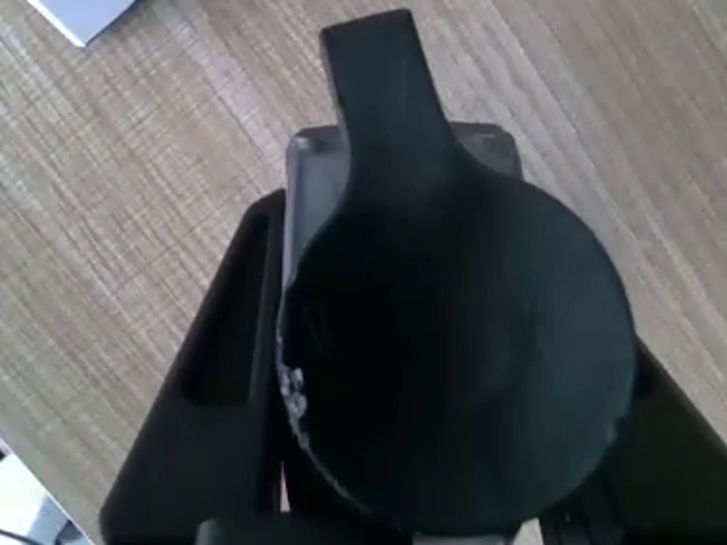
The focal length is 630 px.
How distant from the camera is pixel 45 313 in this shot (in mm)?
183

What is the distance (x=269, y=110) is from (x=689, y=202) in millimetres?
133

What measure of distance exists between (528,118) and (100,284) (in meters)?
0.14

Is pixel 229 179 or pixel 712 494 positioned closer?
pixel 712 494

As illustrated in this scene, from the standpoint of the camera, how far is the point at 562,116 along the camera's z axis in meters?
0.19

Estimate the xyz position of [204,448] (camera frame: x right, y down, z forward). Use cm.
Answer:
(-2.0, 2.2, 7.7)

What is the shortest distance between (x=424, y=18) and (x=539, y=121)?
0.05 m

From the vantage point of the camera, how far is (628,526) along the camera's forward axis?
7.0 cm

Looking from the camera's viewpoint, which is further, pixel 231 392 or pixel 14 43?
pixel 14 43

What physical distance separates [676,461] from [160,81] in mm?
160

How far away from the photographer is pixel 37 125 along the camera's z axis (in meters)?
0.18

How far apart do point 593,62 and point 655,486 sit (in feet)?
0.49

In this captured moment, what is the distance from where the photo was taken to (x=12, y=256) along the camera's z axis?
180 mm

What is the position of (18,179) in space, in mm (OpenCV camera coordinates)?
(-101, -27, 177)

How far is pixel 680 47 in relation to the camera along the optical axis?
19.3cm

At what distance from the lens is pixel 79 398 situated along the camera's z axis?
18.7cm

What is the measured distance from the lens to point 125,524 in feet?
0.23

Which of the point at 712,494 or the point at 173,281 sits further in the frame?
the point at 173,281

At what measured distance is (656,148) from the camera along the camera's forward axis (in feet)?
0.64

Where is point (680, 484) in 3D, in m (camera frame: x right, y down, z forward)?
(0.036, 0.024, 0.075)

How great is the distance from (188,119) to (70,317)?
0.226ft
